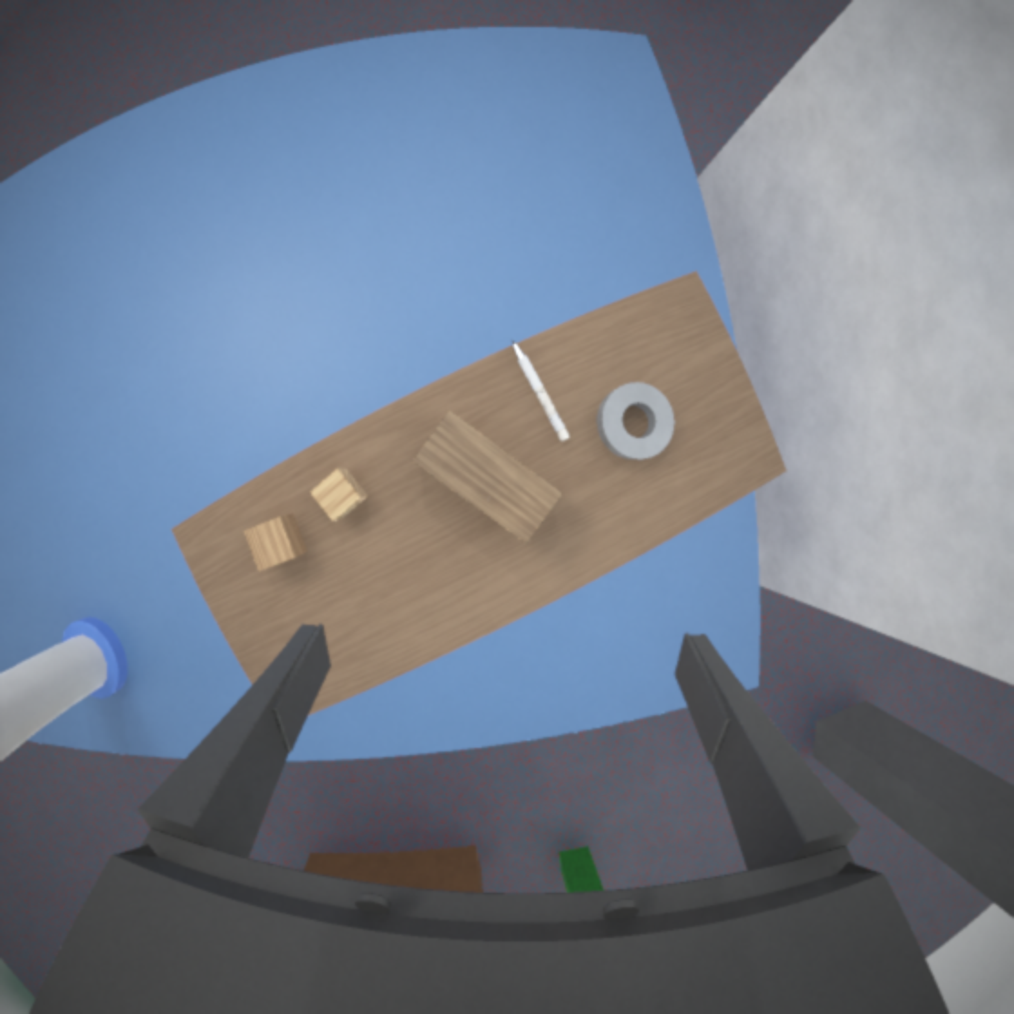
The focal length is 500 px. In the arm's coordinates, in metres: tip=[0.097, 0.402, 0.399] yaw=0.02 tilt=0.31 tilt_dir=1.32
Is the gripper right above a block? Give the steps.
Block: pixel (487, 477)
Going straight down, the gripper lands at: (475, 527)
Gap right in the image ≈ 0.007 m
Gap up in the image ≈ 0.044 m
Image right, in the arm's axes = (cos(yaw), sin(yaw)) = (cos(0.02), sin(0.02)) = (1.000, 0.020)
Image up, in the arm's axes = (-sin(yaw), cos(yaw)) = (-0.020, 1.000)
Move = gap right × image right + gap up × image up = 0.007 × (1.000, 0.020) + 0.044 × (-0.020, 1.000) = (0.006, 0.044) m
New position = tip + move = (0.097, 0.402) + (0.006, 0.044) = (0.103, 0.446) m
Distance to move = √(0.006² + 0.044²) = 0.044 m
Lined up (within 0.02 m)? 0.044 ≥ 0.02, so no
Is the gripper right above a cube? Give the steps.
Cube: pixel (339, 495)
Going straight down, the gripper lands at: (475, 527)
Gap right in the image ≈ -0.113 m
Gap up in the image ≈ 0.026 m
Image right, in the arm's axes = (cos(yaw), sin(yaw)) = (cos(0.02), sin(0.02)) = (1.000, 0.020)
Image up, in the arm's axes = (-sin(yaw), cos(yaw)) = (-0.020, 1.000)
Move = gap right × image right + gap up × image up = -0.113 × (1.000, 0.020) + 0.026 × (-0.020, 1.000) = (-0.114, 0.024) m
New position = tip + move = (0.097, 0.402) + (-0.114, 0.024) = (-0.017, 0.426) m
Distance to move = √((-0.114)² + 0.024²) = 0.116 m
Lined up (within 0.02 m)? 0.116 ≥ 0.02, so no
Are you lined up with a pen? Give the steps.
Pen: pixel (542, 393)
Going straight down, the gripper lands at: (475, 527)
Gap right in the image ≈ 0.054 m
Gap up in the image ≈ 0.118 m
Image right, in the arm's axes = (cos(yaw), sin(yaw)) = (cos(0.02), sin(0.02)) = (1.000, 0.020)
Image up, in the arm's axes = (-sin(yaw), cos(yaw)) = (-0.020, 1.000)
Move = gap right × image right + gap up × image up = 0.054 × (1.000, 0.020) + 0.118 × (-0.020, 1.000) = (0.052, 0.119) m
New position = tip + move = (0.097, 0.402) + (0.052, 0.119) = (0.149, 0.521) m
Distance to move = √(0.052² + 0.119²) = 0.130 m
Lined up (within 0.02 m)? 0.130 ≥ 0.02, so no
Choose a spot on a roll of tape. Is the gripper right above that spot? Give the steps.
Roll of tape: pixel (654, 413)
Going straight down, the gripper lands at: (475, 527)
Gap right in the image ≈ 0.154 m
Gap up in the image ≈ 0.105 m
Image right, in the arm's axes = (cos(yaw), sin(yaw)) = (cos(0.02), sin(0.02)) = (1.000, 0.020)
Image up, in the arm's axes = (-sin(yaw), cos(yaw)) = (-0.020, 1.000)
Move = gap right × image right + gap up × image up = 0.154 × (1.000, 0.020) + 0.105 × (-0.020, 1.000) = (0.152, 0.108) m
New position = tip + move = (0.097, 0.402) + (0.152, 0.108) = (0.249, 0.510) m
Distance to move = √(0.152² + 0.108²) = 0.186 m
Lined up (within 0.02 m)? 0.186 ≥ 0.02, so no
